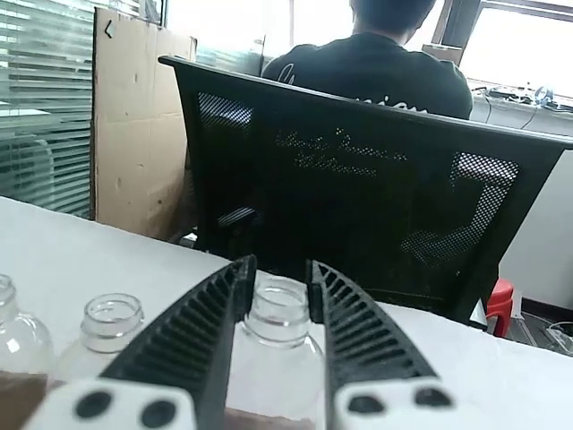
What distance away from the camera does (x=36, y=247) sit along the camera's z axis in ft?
1.26

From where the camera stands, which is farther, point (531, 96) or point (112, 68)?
point (531, 96)

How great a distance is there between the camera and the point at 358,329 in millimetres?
100

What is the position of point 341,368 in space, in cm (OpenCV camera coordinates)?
(1.0, 3.3, 8.6)

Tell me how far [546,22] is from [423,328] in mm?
2106

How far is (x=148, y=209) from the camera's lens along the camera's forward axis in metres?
1.35

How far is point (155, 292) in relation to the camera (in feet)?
1.18

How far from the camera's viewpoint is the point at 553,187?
6.345ft

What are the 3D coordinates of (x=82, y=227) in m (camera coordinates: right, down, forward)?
(-0.233, 0.013, 0.446)

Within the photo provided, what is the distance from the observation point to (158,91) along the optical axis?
1238 mm

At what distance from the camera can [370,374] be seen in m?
0.08

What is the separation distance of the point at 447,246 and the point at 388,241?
0.262 feet

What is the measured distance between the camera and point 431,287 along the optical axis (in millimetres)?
585

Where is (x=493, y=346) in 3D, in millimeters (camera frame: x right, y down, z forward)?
(190, 125, 386)

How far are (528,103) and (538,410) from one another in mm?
2021

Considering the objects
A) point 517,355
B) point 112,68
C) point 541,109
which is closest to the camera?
point 517,355

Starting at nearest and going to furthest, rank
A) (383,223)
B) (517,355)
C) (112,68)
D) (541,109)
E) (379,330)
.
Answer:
(379,330), (517,355), (383,223), (112,68), (541,109)

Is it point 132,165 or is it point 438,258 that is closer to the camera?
point 438,258

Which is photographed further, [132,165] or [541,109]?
[541,109]

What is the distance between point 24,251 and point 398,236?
424 mm

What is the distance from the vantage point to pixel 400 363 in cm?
8.8

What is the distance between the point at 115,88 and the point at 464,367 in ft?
3.44

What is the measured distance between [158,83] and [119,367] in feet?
4.19
